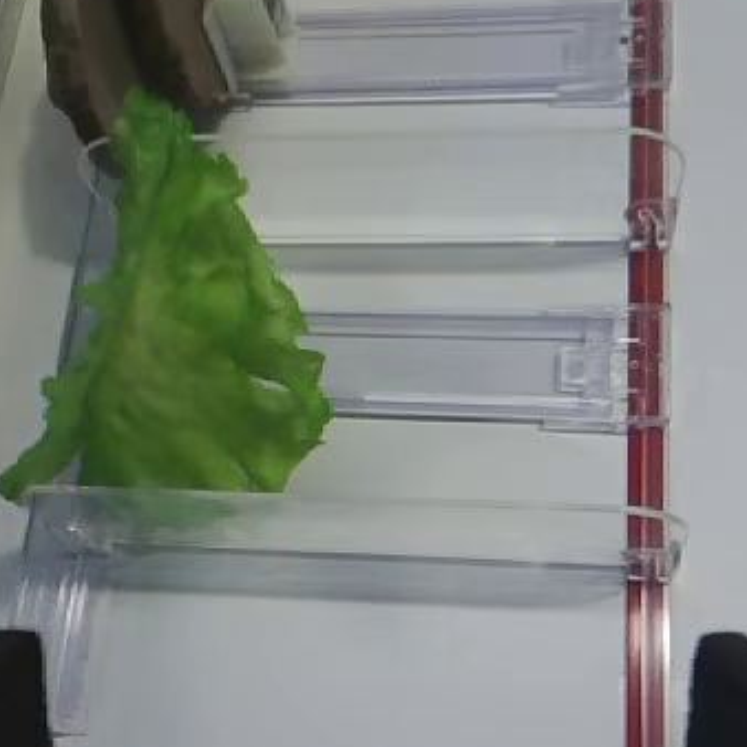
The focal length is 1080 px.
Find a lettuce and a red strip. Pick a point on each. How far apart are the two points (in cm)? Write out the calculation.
Lettuce: pixel (191, 392), depth ≈ 28.9 cm
Red strip: pixel (648, 454), depth ≈ 31.6 cm
Offset in the image plane ≈ 13.1 cm
Depth offset = 31.6 − 28.9 = 2.7 cm
Total distance = √(offset in the image plane² + depth offset²) = √(13.1² + 2.7²) = 13.4 cm
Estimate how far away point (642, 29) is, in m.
0.370
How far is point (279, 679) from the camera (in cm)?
30.8
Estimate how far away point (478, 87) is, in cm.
37.0
